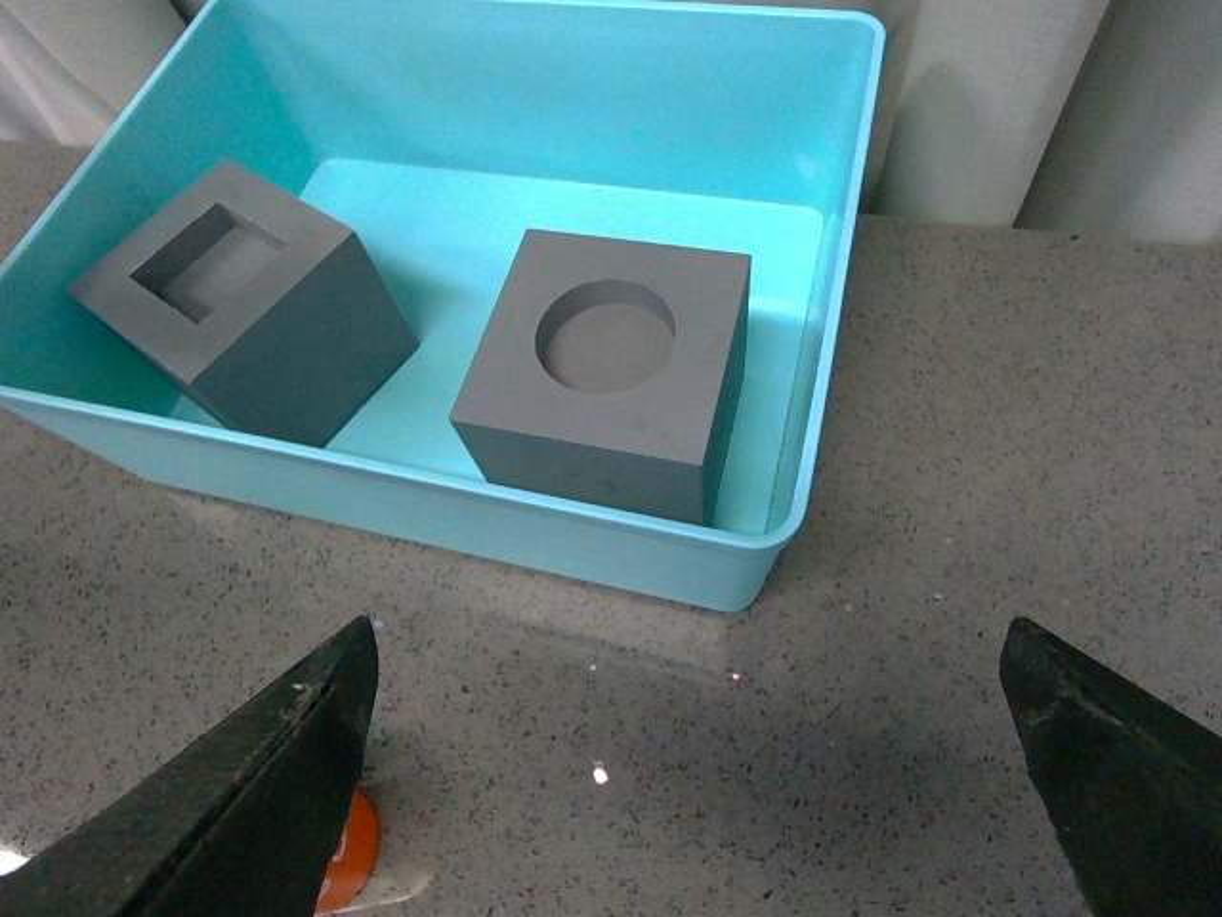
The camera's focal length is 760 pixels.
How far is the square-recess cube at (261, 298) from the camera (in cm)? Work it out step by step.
Real size ≈ 9.1 cm
Opposite edges: (178, 384), (335, 222)
Size in the image = √((335 - 178)² + (384 - 222)²) = 226 px
Depth = focal length × real size / size in the image = 760 × 9.1 / 226 = 30.6 cm
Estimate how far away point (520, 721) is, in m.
0.294
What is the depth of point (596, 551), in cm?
26.2
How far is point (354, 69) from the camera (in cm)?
39.4
